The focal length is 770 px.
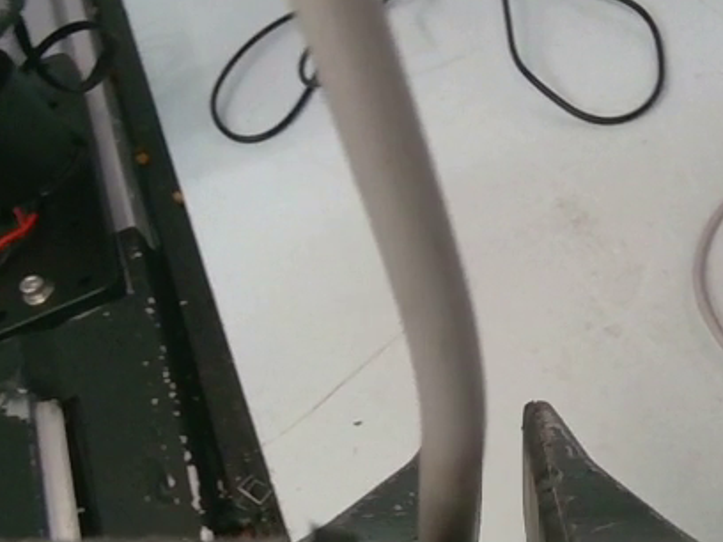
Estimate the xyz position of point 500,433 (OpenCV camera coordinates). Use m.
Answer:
(0.054, 0.063, 0.291)

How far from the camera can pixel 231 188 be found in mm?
413

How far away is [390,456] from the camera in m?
0.299

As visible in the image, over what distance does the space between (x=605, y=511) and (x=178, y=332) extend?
0.303 metres

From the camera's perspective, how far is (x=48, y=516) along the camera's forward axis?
0.320 meters

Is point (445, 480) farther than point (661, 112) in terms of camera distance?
No

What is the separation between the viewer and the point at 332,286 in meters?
0.358

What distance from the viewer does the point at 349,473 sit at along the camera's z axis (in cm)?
29.9

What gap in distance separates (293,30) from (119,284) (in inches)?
7.61

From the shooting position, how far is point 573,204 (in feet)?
1.148

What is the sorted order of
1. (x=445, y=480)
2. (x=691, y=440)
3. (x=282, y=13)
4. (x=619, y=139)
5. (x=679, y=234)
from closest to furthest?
(x=445, y=480) < (x=691, y=440) < (x=679, y=234) < (x=619, y=139) < (x=282, y=13)

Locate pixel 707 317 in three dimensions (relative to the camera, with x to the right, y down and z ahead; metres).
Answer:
(0.142, 0.019, 0.293)

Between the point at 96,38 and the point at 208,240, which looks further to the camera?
the point at 96,38

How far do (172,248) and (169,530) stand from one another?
0.150m

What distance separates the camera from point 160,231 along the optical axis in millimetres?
414

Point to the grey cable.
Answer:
[397, 169]

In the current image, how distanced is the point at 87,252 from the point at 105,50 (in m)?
0.141

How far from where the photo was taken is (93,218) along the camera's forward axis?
41.1cm
